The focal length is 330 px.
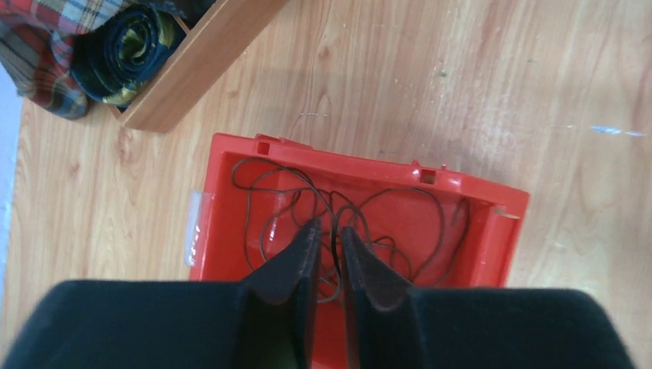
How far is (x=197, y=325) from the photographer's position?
32 mm

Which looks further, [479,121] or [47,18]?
[479,121]

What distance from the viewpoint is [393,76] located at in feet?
0.778

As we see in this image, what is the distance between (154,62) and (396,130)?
0.179m

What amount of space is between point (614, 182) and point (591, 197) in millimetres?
15

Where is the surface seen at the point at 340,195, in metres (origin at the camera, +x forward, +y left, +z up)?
(0.246, -0.007, -0.006)

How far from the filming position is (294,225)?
259 millimetres

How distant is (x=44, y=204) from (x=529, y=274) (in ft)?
1.488

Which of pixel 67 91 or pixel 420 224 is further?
pixel 67 91

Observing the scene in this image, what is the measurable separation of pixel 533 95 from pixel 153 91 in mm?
264

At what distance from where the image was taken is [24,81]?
225mm

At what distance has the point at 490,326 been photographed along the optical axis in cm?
3.2

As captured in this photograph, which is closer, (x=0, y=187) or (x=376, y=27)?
(x=376, y=27)

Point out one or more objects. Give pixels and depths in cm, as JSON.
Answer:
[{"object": "pale label", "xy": [196, 229], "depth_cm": 19.8}]

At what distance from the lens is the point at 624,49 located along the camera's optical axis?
19.6 centimetres

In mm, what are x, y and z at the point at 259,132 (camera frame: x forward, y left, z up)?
(270, 59, 45)

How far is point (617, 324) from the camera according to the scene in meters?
0.202

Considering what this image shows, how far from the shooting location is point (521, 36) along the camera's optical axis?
212 millimetres
